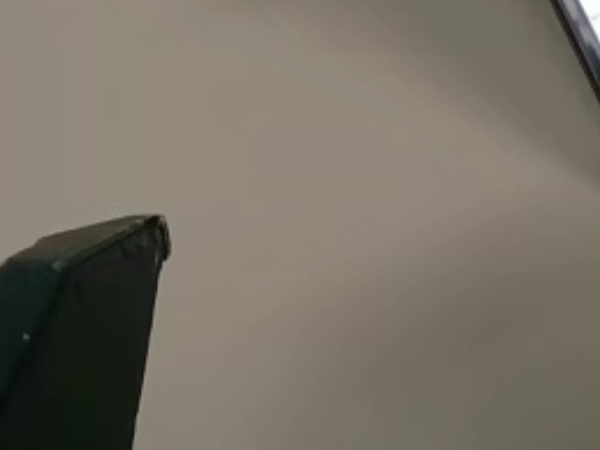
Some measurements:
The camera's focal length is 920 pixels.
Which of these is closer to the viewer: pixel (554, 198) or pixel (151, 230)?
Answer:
pixel (151, 230)
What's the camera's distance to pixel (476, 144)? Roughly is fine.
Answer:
23 cm
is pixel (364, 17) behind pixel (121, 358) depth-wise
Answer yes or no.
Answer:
yes
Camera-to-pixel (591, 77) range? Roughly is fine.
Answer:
20 cm
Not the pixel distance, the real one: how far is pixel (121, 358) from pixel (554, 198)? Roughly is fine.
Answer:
14 cm
